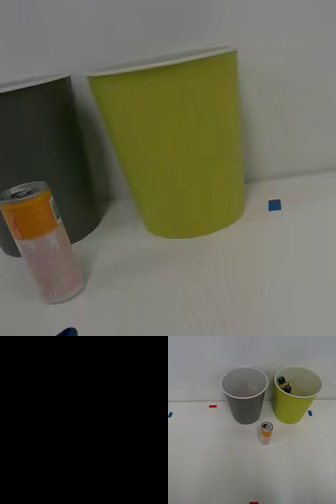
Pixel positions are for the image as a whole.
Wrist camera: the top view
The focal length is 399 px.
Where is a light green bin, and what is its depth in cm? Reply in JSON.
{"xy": [178, 144], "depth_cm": 48.1}
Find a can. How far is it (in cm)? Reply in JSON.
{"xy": [46, 242], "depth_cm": 42.3}
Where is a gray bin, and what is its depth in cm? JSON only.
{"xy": [36, 154], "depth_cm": 51.3}
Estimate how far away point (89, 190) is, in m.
0.62
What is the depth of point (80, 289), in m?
0.47
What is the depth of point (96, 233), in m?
0.61
